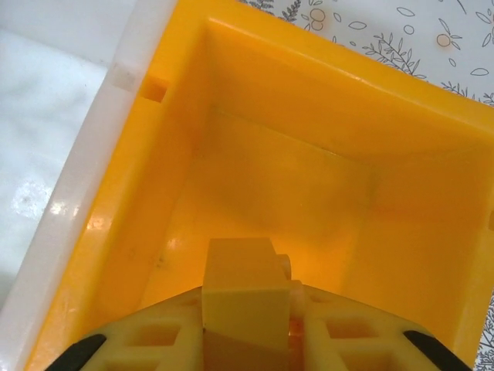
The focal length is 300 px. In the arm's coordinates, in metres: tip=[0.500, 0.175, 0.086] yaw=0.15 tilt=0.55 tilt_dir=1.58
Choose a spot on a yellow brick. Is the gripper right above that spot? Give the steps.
Yellow brick: pixel (239, 281)
Where the gripper would land: (253, 300)
Gap right in the image ≈ -0.006 m
Gap up in the image ≈ 0.010 m
Image right, in the arm's axes = (cos(yaw), sin(yaw)) = (cos(0.15), sin(0.15)) = (0.989, 0.149)
Image up, in the arm's axes = (-sin(yaw), cos(yaw)) = (-0.149, 0.989)
Move = gap right × image right + gap up × image up = -0.006 × (0.989, 0.149) + 0.010 × (-0.149, 0.989) = (-0.007, 0.009) m
Goal = tip + move = (0.500, 0.175) + (-0.007, 0.009) = (0.493, 0.184) m
Distance to move = √((-0.007)² + 0.009²) = 0.011 m
Lined up (within 0.02 m)? 0.011 < 0.02, so yes
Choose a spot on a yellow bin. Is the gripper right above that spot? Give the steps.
Yellow bin: pixel (309, 100)
Where the gripper would land: (253, 300)
Gap right in the image ≈ 0.022 m
Gap up in the image ≈ 0.067 m
Image right, in the arm's axes = (cos(yaw), sin(yaw)) = (cos(0.15), sin(0.15)) = (0.989, 0.149)
Image up, in the arm's axes = (-sin(yaw), cos(yaw)) = (-0.149, 0.989)
Move = gap right × image right + gap up × image up = 0.022 × (0.989, 0.149) + 0.067 × (-0.149, 0.989) = (0.012, 0.070) m
Goal = tip + move = (0.500, 0.175) + (0.012, 0.070) = (0.512, 0.245) m
Distance to move = √(0.012² + 0.070²) = 0.071 m
Lined up (within 0.02 m)? 0.071 ≥ 0.02, so no
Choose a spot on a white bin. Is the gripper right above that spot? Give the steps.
White bin: pixel (46, 116)
Where the gripper would land: (253, 300)
Gap right in the image ≈ -0.101 m
Gap up in the image ≈ 0.079 m
Image right, in the arm's axes = (cos(yaw), sin(yaw)) = (cos(0.15), sin(0.15)) = (0.989, 0.149)
Image up, in the arm's axes = (-sin(yaw), cos(yaw)) = (-0.149, 0.989)
Move = gap right × image right + gap up × image up = -0.101 × (0.989, 0.149) + 0.079 × (-0.149, 0.989) = (-0.112, 0.063) m
Goal = tip + move = (0.500, 0.175) + (-0.112, 0.063) = (0.388, 0.238) m
Distance to move = √((-0.112)² + 0.063²) = 0.129 m
Lined up (within 0.02 m)? 0.129 ≥ 0.02, so no
